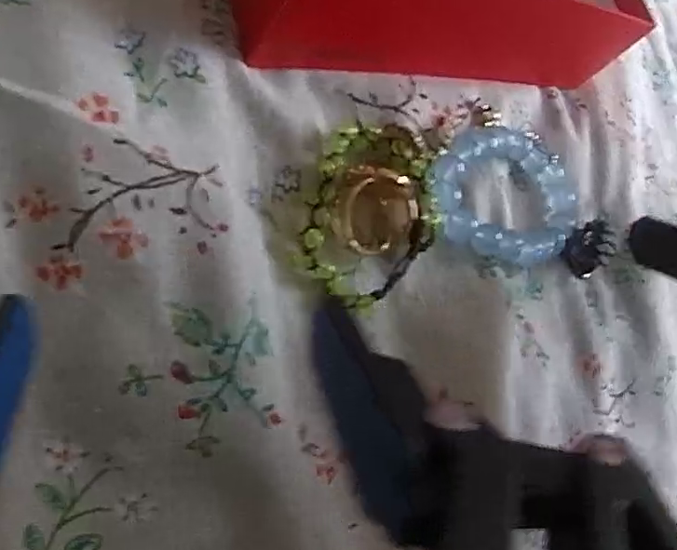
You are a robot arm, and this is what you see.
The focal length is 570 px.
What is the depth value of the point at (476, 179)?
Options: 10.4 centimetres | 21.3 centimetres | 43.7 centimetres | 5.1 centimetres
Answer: 21.3 centimetres
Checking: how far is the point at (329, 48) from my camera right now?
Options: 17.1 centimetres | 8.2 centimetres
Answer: 17.1 centimetres
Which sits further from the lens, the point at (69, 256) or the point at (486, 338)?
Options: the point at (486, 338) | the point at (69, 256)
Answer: the point at (486, 338)
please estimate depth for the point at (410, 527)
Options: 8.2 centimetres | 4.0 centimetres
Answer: 8.2 centimetres
